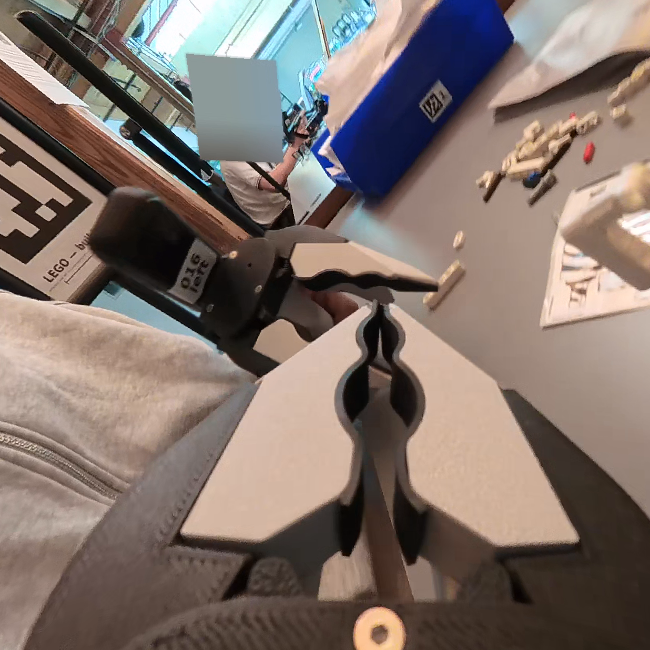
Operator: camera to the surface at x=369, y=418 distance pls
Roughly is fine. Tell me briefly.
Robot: The surface at x=369, y=418 lies at roughly 29 cm from the camera.
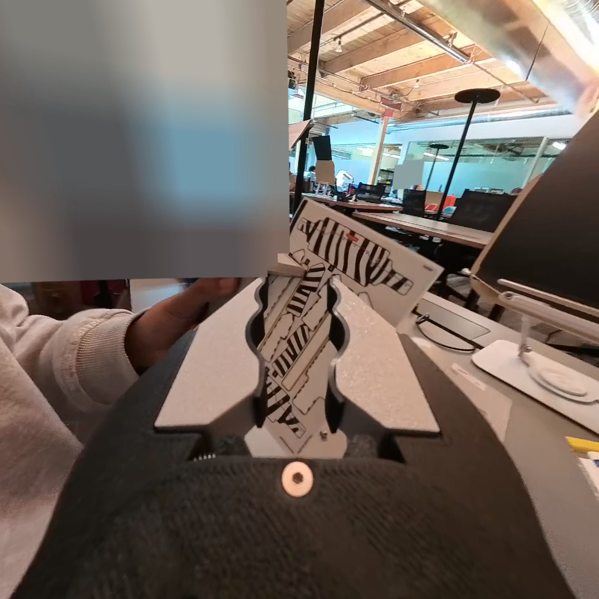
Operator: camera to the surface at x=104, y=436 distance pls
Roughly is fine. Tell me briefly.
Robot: The surface at x=104, y=436 lies at roughly 6 cm from the camera.
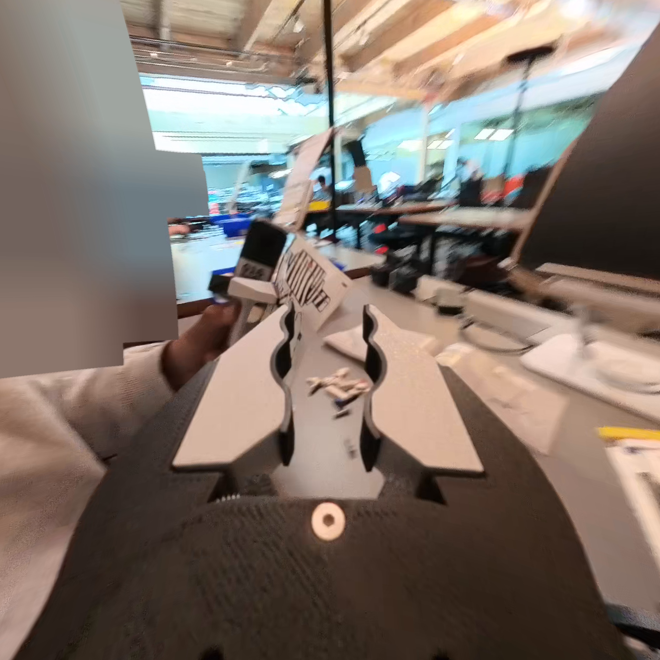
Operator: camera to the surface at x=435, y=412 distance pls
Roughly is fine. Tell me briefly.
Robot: The surface at x=435, y=412 lies at roughly 8 cm from the camera.
